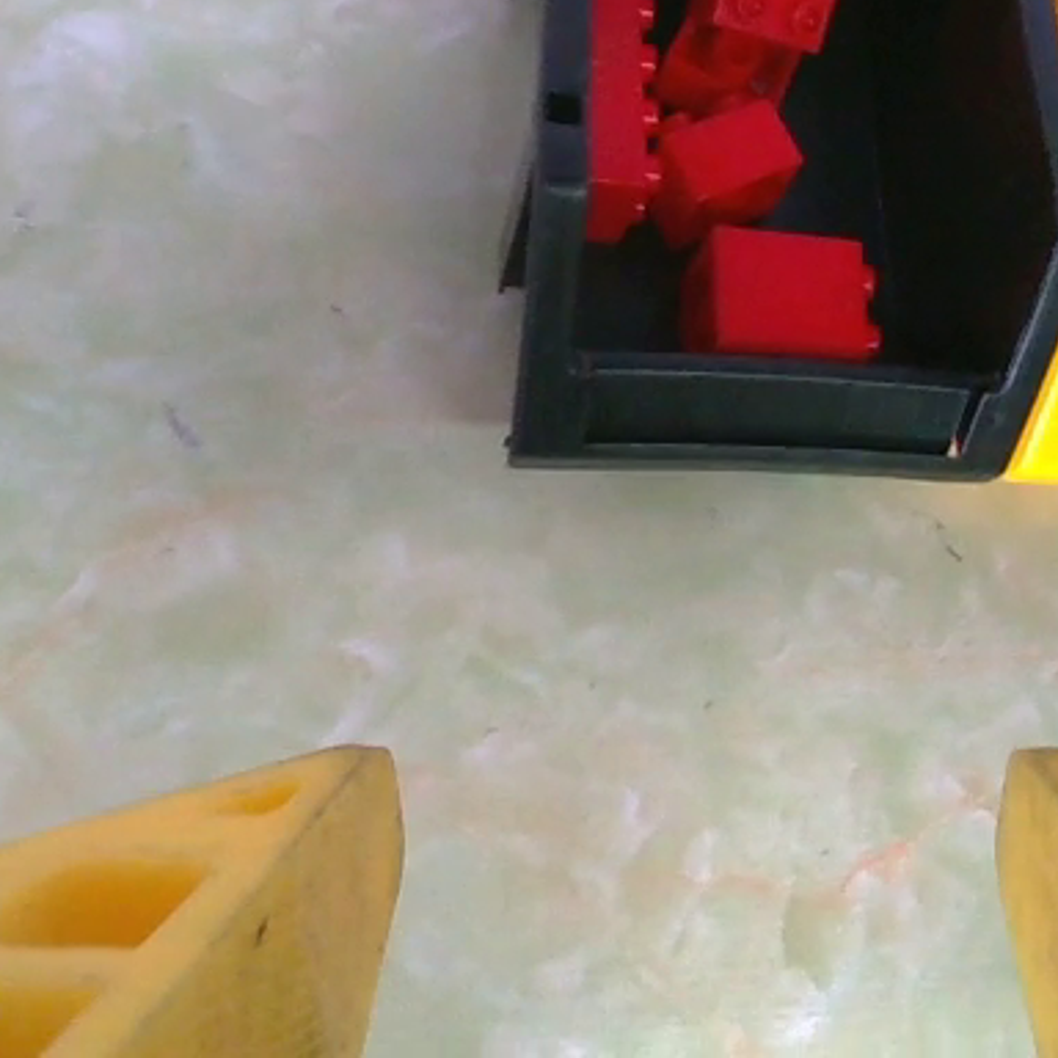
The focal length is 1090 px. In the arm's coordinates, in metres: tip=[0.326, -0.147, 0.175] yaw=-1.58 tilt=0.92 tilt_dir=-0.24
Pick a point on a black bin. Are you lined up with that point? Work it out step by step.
Black bin: at (756, 411)
Spot straight below the gripper: (487, 783)
Gap right in the picture ≈ 0.048 m
Gap up in the picture ≈ 0.078 m
Picture right, in the arm's axes = (cos(yaw), sin(yaw)) = (cos(-1.58), sin(-1.58)) = (-0.009, -1.000)
Picture up, in the arm's axes = (-sin(yaw), cos(yaw)) = (1.000, -0.009)
Move = gap right * picture right + gap up * picture up = 0.048 * (-0.009, -1.000) + 0.078 * (1.000, -0.009) = (0.078, -0.049) m
Target = tip + move = (0.326, -0.147) + (0.078, -0.049) = (0.404, -0.196) m
Length of the move = sqrt(0.078^2 + (-0.049)^2) = 0.092 m
Lined up (within 0.02 m)? 0.092 >= 0.02, so no
